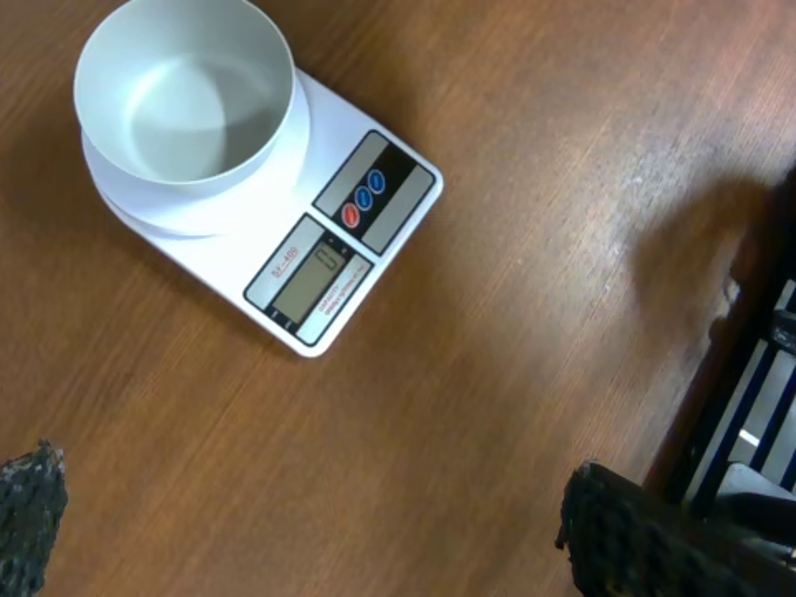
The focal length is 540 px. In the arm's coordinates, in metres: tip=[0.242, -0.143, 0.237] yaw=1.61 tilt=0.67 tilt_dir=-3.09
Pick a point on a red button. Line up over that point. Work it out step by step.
Red button: at (349, 214)
Going straight down, the gripper lands at: (324, 438)
Error right in the image ≈ 0.016 m
Error up in the image ≈ 0.140 m
Image right, in the arm's axes = (cos(yaw), sin(yaw)) = (cos(1.61), sin(1.61)) = (-0.039, 0.999)
Image up, in the arm's axes = (-sin(yaw), cos(yaw)) = (-0.999, -0.039)
Move = error right * image right + error up * image up = 0.016 * (-0.039, 0.999) + 0.140 * (-0.999, -0.039) = (-0.140, 0.011) m
Target = tip + move = (0.242, -0.143) + (-0.140, 0.011) = (0.102, -0.132) m
Distance to move = sqrt((-0.140)^2 + 0.011^2) = 0.140 m
Lined up already (within 0.02 m)? 0.140 >= 0.02, so no
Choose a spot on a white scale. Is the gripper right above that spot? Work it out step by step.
White scale: at (291, 241)
Going straight down, the gripper lands at: (324, 438)
Error right in the image ≈ -0.021 m
Error up in the image ≈ 0.122 m
Image right, in the arm's axes = (cos(yaw), sin(yaw)) = (cos(1.61), sin(1.61)) = (-0.039, 0.999)
Image up, in the arm's axes = (-sin(yaw), cos(yaw)) = (-0.999, -0.039)
Move = error right * image right + error up * image up = -0.021 * (-0.039, 0.999) + 0.122 * (-0.999, -0.039) = (-0.121, -0.026) m
Target = tip + move = (0.242, -0.143) + (-0.121, -0.026) = (0.121, -0.169) m
Distance to move = sqrt((-0.121)^2 + (-0.026)^2) = 0.124 m
Lined up (within 0.02 m)? 0.124 >= 0.02, so no
